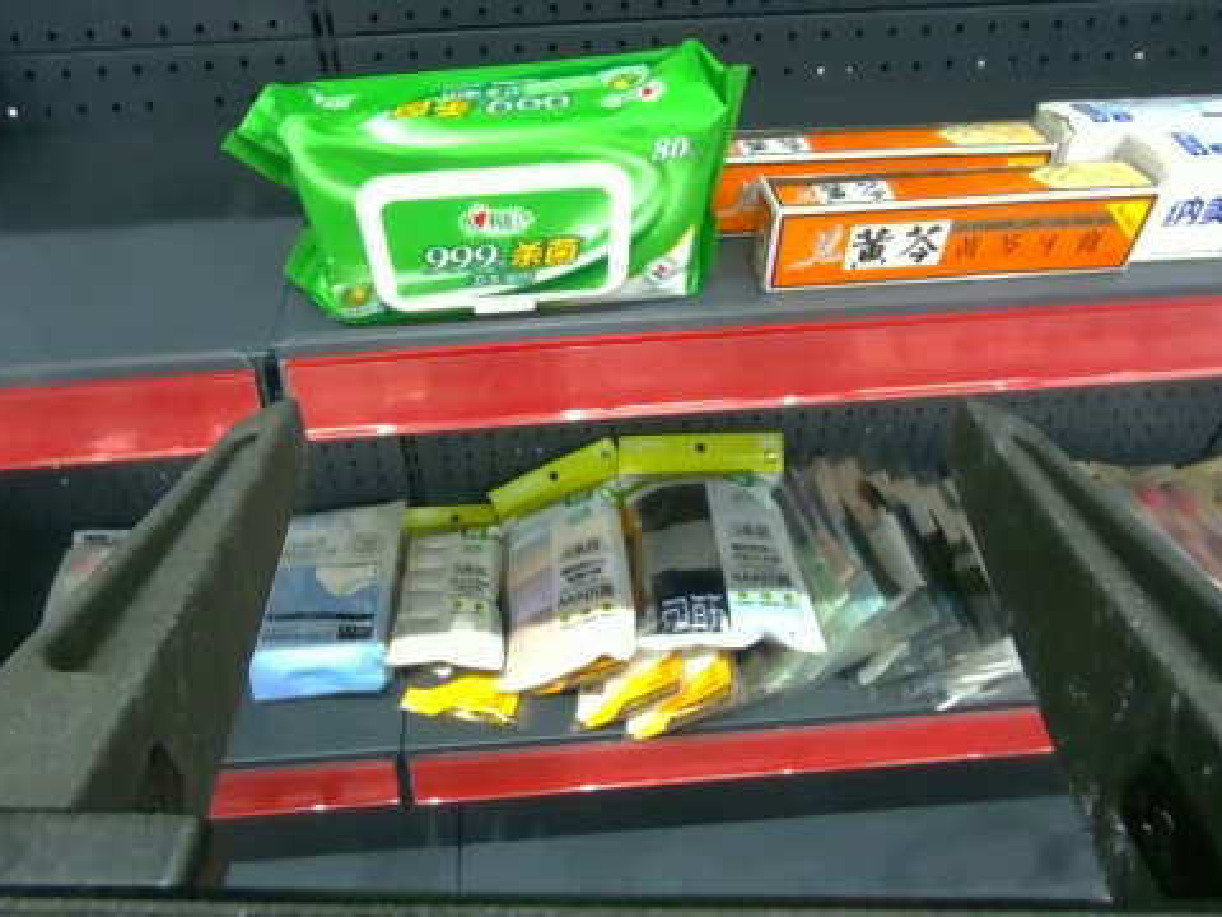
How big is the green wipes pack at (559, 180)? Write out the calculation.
Actual span ~ 17.5 cm
Edges: (303, 208), (720, 164)
Span in the image = sqrt((720 - 303)**2 + (208 - 164)**2) = 419 px
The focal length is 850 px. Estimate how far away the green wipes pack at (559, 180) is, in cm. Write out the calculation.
Depth = focal length * actual span / span in the image = 850 * 17.5 / 419 = 35.5 cm
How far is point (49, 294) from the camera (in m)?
0.44
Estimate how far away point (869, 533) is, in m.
0.79
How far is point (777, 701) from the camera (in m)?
0.71
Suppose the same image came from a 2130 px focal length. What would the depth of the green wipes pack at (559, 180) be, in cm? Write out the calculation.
Depth = focal length * actual span / span in the image = 2130 * 17.5 / 419 = 89.0 cm
